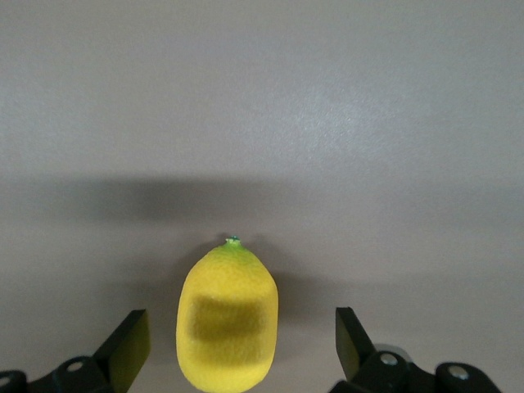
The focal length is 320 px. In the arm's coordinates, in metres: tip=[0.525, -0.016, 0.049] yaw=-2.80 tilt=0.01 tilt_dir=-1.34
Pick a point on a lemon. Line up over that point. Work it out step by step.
Lemon: pixel (227, 319)
Spot straight below the gripper: (243, 309)
Gap right in the image ≈ -0.009 m
Gap up in the image ≈ -0.004 m
Image right, in the arm's axes = (cos(yaw), sin(yaw)) = (cos(-2.80), sin(-2.80)) = (-0.942, -0.335)
Image up, in the arm's axes = (-sin(yaw), cos(yaw)) = (0.335, -0.942)
Move = gap right * image right + gap up * image up = -0.009 * (-0.942, -0.335) + (-0.004) * (0.335, -0.942) = (0.007, 0.007) m
Goal = tip + move = (0.525, -0.016) + (0.007, 0.007) = (0.532, -0.009) m
Length of the move = sqrt(0.007^2 + 0.007^2) = 0.010 m
Lined up before the move (within 0.02 m)? 0.010 < 0.02, so yes
